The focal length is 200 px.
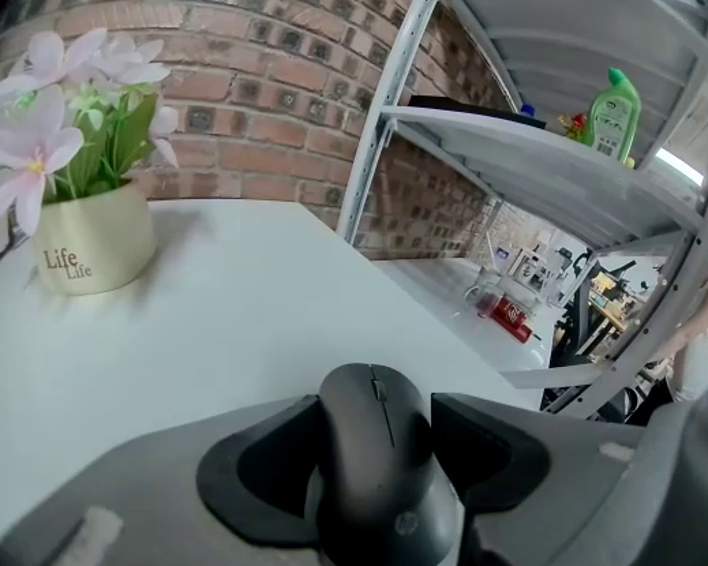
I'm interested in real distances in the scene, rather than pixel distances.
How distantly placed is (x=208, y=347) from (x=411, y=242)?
2.582ft

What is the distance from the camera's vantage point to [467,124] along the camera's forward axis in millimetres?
251

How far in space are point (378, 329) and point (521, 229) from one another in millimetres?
2339

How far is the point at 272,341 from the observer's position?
5.51 inches

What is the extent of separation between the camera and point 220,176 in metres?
0.349

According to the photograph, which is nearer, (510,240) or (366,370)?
(366,370)

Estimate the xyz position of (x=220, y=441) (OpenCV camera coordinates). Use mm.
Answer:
(-51, 57, 57)

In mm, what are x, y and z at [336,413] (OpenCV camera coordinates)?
(-10, 69, 97)

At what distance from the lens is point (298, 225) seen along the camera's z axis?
13.49 inches

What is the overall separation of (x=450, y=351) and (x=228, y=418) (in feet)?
0.596

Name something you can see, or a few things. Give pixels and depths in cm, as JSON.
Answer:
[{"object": "white table", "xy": [232, 340], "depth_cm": 13.1}, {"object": "black mouse", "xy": [381, 478], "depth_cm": 7.2}]

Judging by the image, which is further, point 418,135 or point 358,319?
point 418,135

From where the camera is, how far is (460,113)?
26.9 centimetres

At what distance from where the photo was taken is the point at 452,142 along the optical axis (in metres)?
0.478

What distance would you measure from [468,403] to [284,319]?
0.140 metres

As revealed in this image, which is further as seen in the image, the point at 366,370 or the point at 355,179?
the point at 355,179

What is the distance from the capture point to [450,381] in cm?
14.6

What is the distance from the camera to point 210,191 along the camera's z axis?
353 mm
